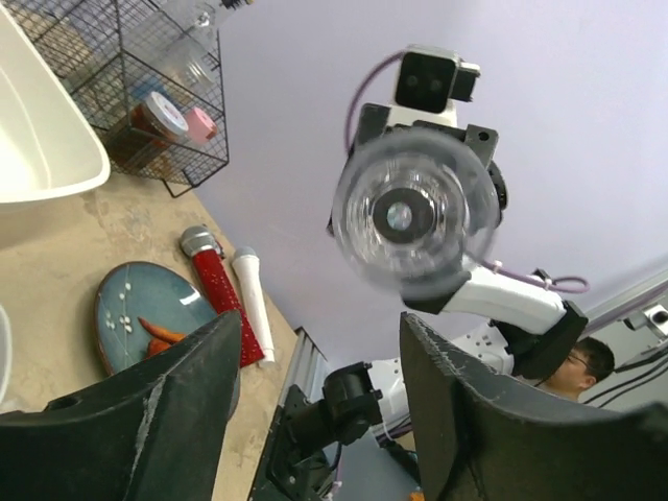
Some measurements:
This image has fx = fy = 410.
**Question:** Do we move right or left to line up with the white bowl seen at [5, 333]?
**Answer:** left

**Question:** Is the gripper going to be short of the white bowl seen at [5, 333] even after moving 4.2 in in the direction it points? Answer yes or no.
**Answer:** no

